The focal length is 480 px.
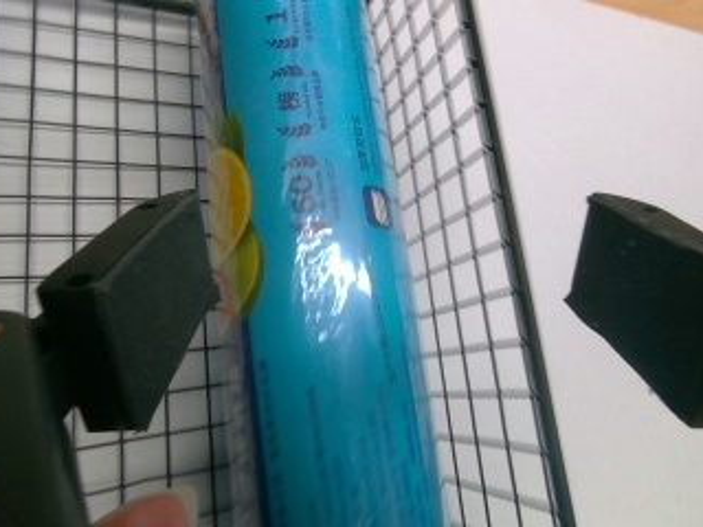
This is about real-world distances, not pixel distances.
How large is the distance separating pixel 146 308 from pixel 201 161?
122 mm

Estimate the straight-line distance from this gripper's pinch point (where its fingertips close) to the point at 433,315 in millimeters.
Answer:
93

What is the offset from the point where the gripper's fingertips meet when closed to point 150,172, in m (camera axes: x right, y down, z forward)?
(-0.083, -0.029, 0.072)

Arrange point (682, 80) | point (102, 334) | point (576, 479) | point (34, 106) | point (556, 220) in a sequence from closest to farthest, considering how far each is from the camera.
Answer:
1. point (102, 334)
2. point (34, 106)
3. point (576, 479)
4. point (556, 220)
5. point (682, 80)

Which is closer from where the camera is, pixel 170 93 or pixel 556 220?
pixel 170 93

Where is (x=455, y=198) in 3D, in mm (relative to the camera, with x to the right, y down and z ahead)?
(46, -29, 210)

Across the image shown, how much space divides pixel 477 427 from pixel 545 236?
0.319 feet

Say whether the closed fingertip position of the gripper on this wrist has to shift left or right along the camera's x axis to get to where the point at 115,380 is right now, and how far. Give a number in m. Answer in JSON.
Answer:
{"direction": "left", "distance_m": 0.044}

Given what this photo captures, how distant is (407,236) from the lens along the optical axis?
0.648 feet

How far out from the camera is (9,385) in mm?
59

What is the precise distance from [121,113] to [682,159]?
0.307 metres

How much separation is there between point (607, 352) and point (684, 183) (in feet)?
0.433

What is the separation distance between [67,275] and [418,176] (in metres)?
0.159

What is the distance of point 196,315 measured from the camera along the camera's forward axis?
0.097m

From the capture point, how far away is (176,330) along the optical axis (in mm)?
89

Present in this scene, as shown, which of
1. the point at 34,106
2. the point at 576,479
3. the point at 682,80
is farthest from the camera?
the point at 682,80

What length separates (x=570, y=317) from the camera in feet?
0.721

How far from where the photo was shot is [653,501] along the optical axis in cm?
21.3

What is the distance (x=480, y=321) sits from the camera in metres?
0.200

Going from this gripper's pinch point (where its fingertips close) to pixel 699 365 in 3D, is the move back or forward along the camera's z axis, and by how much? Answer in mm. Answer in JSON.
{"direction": "back", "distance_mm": 36}

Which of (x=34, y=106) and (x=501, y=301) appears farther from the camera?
(x=501, y=301)

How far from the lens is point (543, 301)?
21.6cm

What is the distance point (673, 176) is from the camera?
0.906 ft

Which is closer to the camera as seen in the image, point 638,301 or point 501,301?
point 638,301

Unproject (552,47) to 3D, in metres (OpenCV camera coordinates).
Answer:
(0.113, -0.122, 0.264)

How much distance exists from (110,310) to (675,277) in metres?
0.087

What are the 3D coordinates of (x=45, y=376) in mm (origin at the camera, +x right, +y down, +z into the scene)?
(-39, 15, 62)
